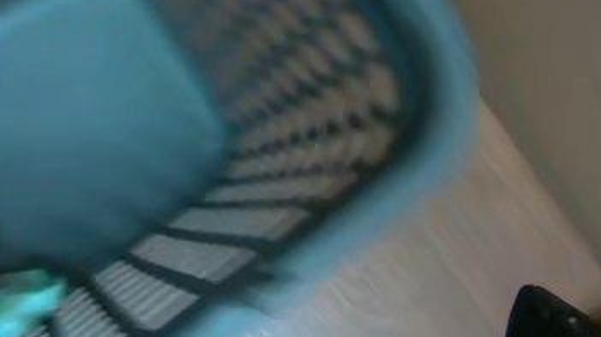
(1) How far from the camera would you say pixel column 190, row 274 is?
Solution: Approximately 30.3 centimeters.
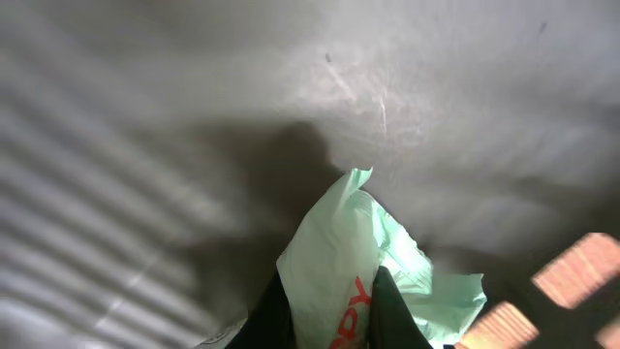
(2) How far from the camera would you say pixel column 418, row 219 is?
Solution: Approximately 11.7 centimeters.
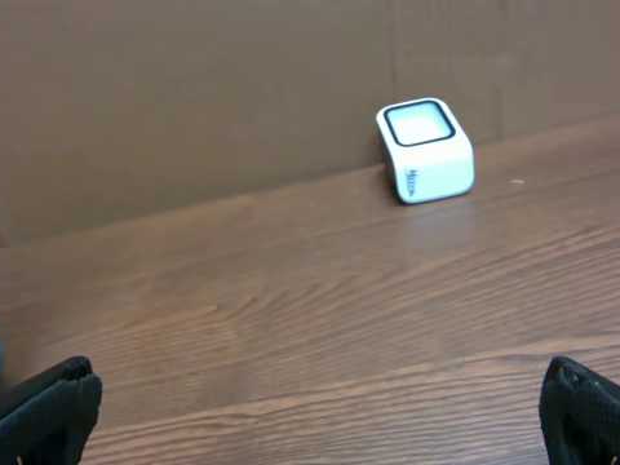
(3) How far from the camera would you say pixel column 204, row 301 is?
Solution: Approximately 41.3 centimeters.
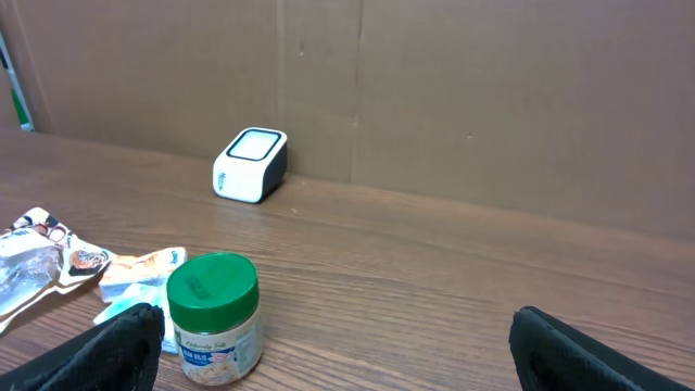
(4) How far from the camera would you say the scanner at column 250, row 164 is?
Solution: Approximately 54.6 centimeters.
